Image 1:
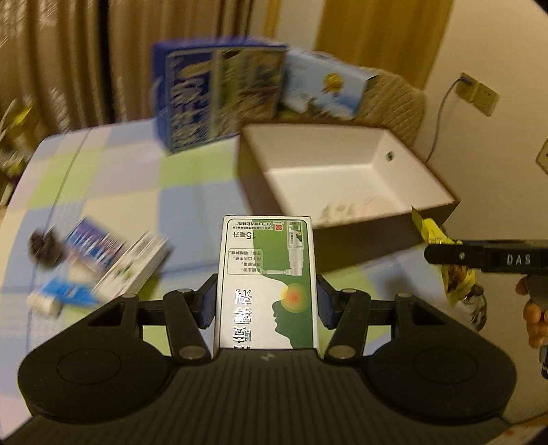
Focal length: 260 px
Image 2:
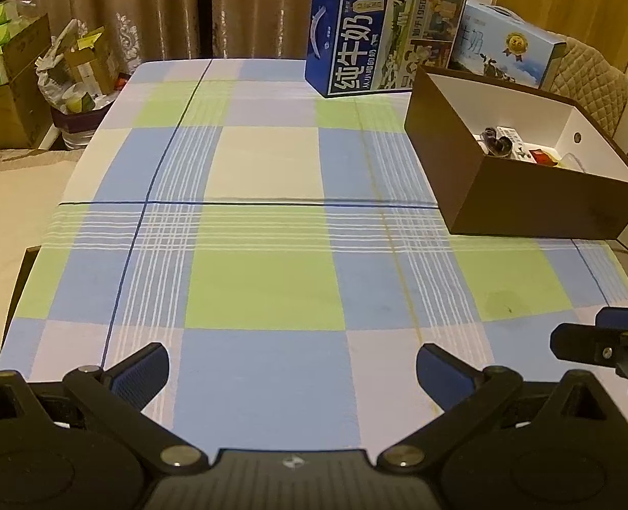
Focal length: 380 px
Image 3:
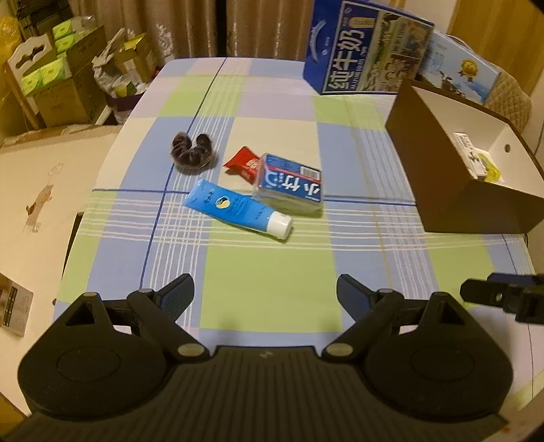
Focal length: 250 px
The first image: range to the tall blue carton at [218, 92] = 46 centimeters
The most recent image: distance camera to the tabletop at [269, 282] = 27 centimeters
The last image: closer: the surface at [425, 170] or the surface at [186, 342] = the surface at [186, 342]
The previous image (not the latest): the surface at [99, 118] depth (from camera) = 99 centimeters
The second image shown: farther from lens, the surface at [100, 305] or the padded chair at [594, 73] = the padded chair at [594, 73]
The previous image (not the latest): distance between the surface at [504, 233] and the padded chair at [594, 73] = 70 centimeters
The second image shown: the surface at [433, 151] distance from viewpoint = 48 centimeters
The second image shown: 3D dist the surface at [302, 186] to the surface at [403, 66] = 36 centimeters
